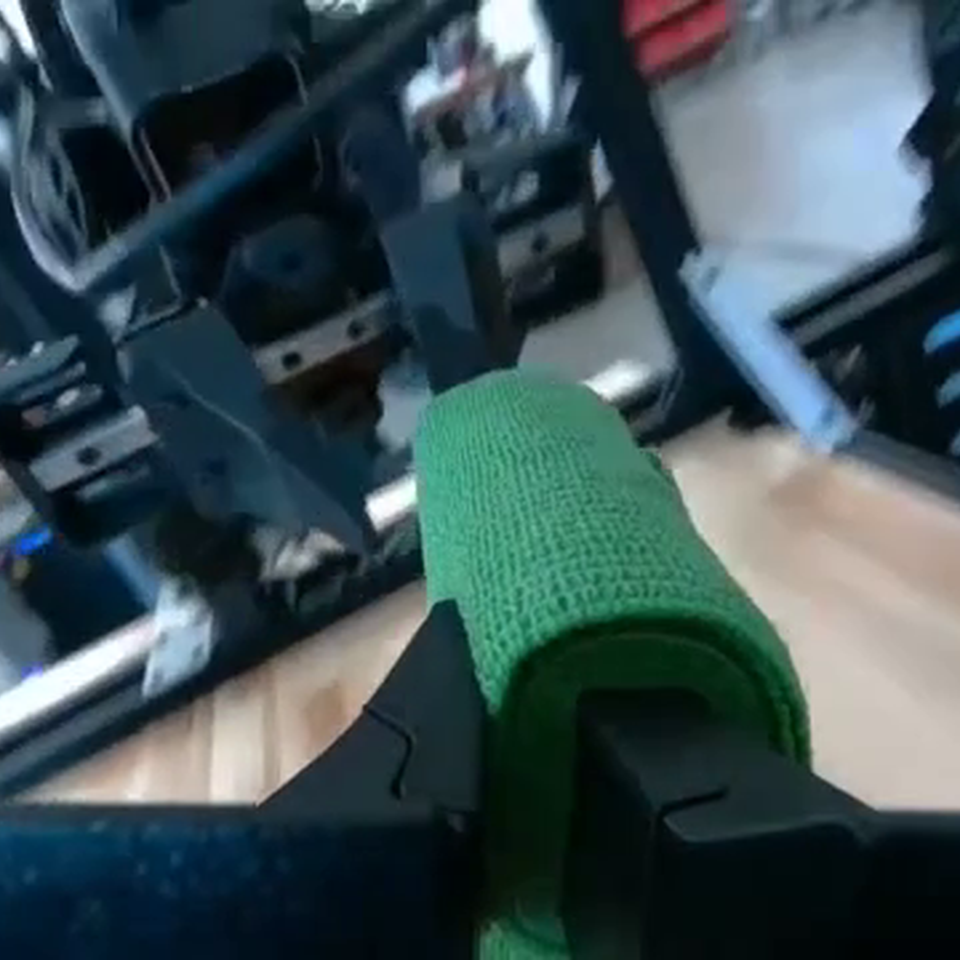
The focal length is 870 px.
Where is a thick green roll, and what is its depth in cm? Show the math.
Position in the image: (572, 561)
Edge pixels: (479, 670), (768, 624)
Apparent size = √((768 − 479)² + (670 − 624)²) = 293 px
Real size ≈ 2.8 cm
Depth = focal length × real size ÷ apparent size = 870 × 2.8 ÷ 293 = 8.3 cm
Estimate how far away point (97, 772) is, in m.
0.56
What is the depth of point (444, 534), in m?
0.11
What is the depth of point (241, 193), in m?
0.23
